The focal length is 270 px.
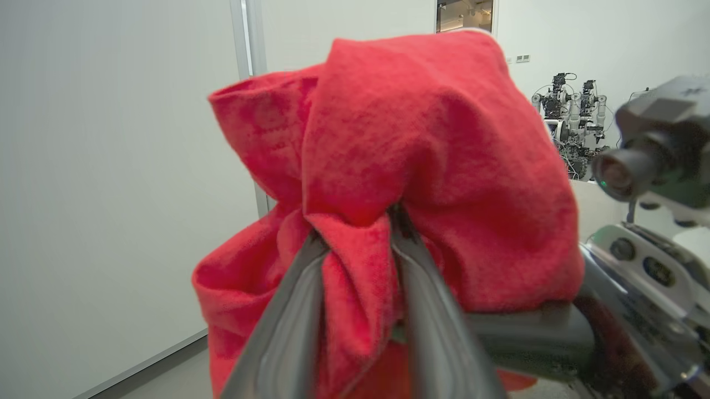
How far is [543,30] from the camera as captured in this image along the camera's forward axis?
3274 millimetres

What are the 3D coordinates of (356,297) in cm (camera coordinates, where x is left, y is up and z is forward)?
(-0.1, -2.9, 7.2)

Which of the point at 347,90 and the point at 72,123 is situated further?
the point at 72,123

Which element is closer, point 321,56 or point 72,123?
point 72,123

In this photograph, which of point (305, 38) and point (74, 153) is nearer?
point (74, 153)

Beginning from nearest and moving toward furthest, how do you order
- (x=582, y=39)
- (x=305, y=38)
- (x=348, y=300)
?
(x=348, y=300)
(x=305, y=38)
(x=582, y=39)

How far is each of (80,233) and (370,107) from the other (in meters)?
0.719

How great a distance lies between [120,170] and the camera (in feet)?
1.814

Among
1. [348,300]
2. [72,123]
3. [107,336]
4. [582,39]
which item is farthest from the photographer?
[582,39]

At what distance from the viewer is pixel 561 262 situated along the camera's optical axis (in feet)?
0.302

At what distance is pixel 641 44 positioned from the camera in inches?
104.21

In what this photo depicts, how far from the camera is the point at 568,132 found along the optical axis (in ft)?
8.165

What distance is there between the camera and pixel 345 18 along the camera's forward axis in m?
0.932

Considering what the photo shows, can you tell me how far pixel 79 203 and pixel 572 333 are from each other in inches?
29.51

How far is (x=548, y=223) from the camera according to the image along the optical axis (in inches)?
3.52

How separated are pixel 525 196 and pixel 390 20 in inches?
49.12

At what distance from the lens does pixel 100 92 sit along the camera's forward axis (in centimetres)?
50.8

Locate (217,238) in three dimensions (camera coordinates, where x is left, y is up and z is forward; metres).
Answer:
(0.372, -0.129, 0.733)

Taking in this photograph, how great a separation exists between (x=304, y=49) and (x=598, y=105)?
3.714 meters

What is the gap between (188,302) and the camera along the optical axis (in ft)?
2.300

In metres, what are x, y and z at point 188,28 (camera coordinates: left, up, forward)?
(0.377, 0.370, 0.600)

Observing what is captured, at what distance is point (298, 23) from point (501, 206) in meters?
0.906

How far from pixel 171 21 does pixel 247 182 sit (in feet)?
1.351
